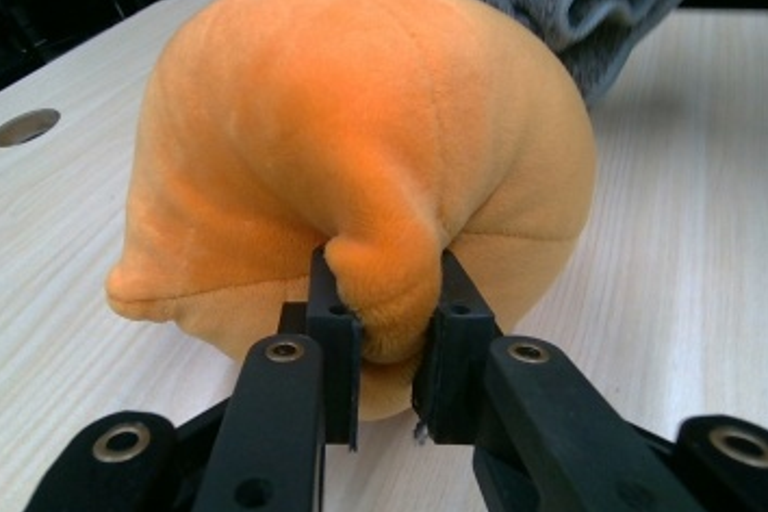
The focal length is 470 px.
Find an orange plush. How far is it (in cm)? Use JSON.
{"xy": [365, 124], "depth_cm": 7.5}
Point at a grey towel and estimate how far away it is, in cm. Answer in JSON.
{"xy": [589, 27], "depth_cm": 18.9}
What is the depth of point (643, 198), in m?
0.205
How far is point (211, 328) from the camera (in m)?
0.111
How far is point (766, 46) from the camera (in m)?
0.273
